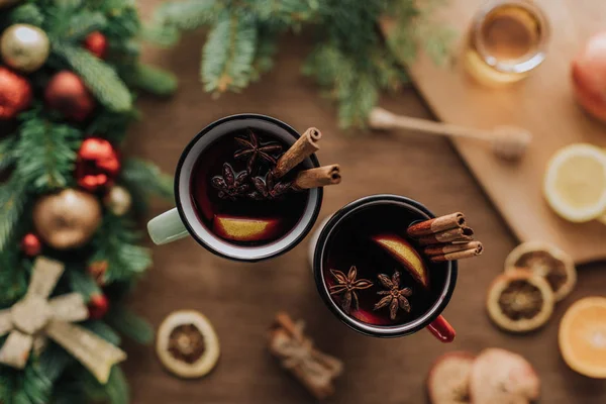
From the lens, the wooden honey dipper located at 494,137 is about 748 mm away.
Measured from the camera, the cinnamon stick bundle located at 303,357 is 740 mm away.
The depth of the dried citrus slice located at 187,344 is 750 mm.
